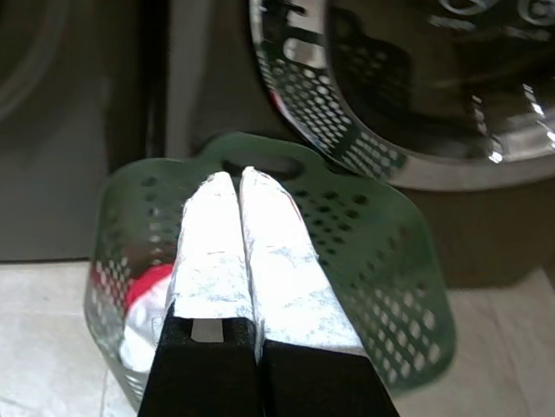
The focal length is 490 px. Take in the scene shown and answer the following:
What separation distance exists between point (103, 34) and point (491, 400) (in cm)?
79.9

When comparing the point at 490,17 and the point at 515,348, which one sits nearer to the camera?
the point at 490,17

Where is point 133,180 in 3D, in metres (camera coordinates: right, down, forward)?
(-0.184, -0.036, 0.619)

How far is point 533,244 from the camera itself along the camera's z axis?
85.8 centimetres

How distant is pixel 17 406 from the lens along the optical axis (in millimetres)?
682

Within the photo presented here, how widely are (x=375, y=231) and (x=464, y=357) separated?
0.338 m

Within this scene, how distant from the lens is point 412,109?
0.615 metres

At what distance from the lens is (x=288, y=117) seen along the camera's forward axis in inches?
22.37

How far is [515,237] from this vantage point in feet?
2.730

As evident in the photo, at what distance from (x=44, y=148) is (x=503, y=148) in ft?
1.859

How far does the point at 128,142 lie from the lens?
64.6 centimetres

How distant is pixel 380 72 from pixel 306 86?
0.082 m

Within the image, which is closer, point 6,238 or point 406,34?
point 406,34

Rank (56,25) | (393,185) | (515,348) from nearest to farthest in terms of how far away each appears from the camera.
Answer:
(56,25) < (393,185) < (515,348)

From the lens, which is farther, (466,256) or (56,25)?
(466,256)

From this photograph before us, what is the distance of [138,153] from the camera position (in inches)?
26.40

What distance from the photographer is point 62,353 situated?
741mm

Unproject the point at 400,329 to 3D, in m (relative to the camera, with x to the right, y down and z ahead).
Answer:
(0.150, 0.150, 0.656)

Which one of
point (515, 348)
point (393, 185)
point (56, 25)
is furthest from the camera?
point (515, 348)

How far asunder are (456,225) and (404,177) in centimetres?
17.3

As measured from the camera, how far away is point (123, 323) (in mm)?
680

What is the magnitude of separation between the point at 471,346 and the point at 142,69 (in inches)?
28.05

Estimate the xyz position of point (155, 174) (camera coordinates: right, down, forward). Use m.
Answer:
(-0.158, -0.044, 0.630)
